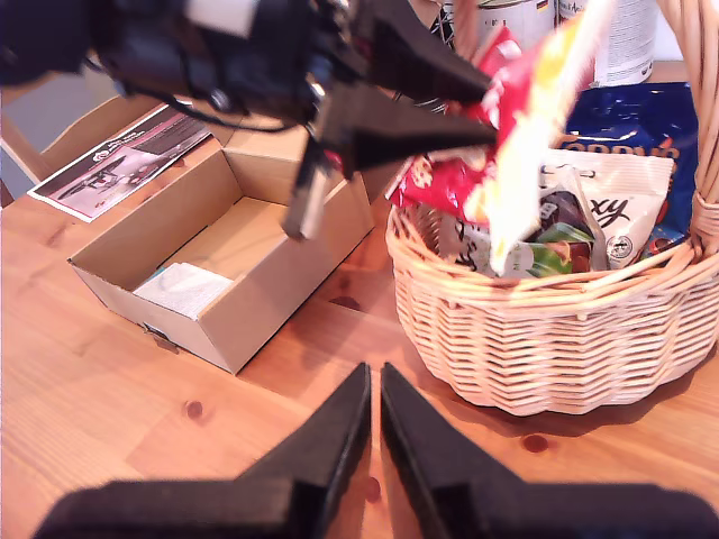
Are the camera and the white scrap located at (184, 289) separated by more than 8.5 inches? Write 1 for yes and 0 for no.
1
Depth to the point at (585, 107), please. Measure in inches.
Estimated at 12.8 inches.
Which one is deeper in the image, the basket located at (538, 326) or the point at (266, 168)?
The point at (266, 168) is further.
Could you estimate how far the point at (54, 403) is from the camera? Measure in inches.
It's 17.3 inches away.
Give me the range from the camera to the point at (38, 299). Measure in inches.
22.4 inches.
whether the point at (247, 111) is farther from the viewer than the point at (521, 24)
Write 1 for yes and 0 for no.
0
